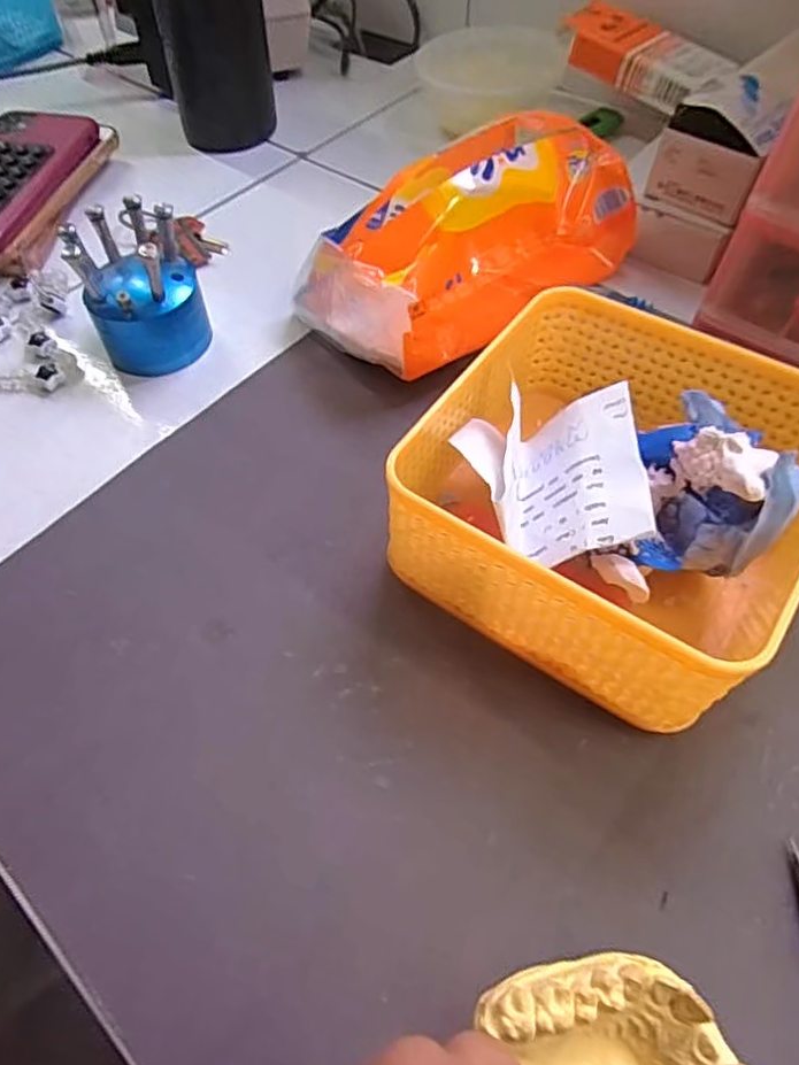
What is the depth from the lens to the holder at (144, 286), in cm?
34.2
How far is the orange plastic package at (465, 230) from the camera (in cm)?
34.2
